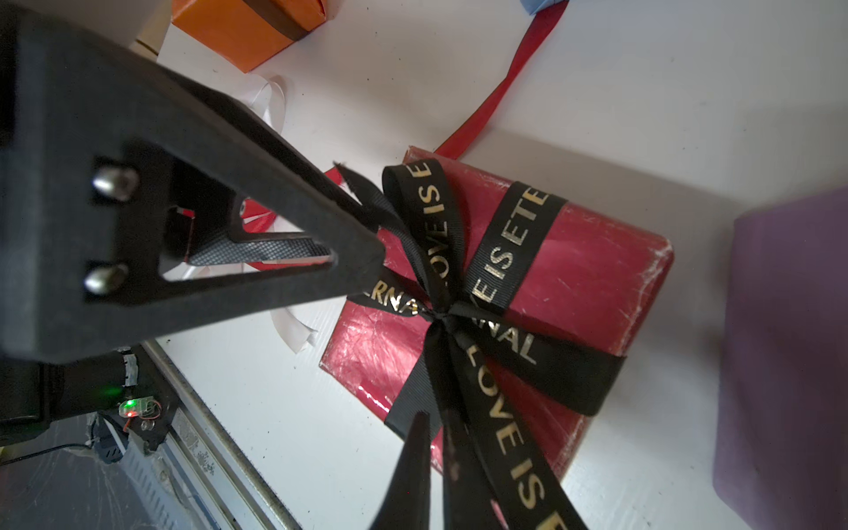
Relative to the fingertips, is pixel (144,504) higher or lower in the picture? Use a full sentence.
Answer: Pixel (144,504) is lower in the picture.
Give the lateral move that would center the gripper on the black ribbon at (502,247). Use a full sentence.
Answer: The horizontal offset in the image from the tool tip to the black ribbon at (502,247) is 3.1 centimetres to the right.
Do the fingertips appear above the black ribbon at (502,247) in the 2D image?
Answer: No.
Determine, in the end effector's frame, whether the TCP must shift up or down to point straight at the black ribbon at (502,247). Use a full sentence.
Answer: In the gripper's own frame, pointing straight at the black ribbon at (502,247) requires the gripper to move up.
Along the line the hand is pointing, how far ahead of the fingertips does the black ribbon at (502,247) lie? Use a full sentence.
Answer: Ignoring sideways offset, the black ribbon at (502,247) is ahead of the fingertips along the gripper's axis by 5.9 centimetres.
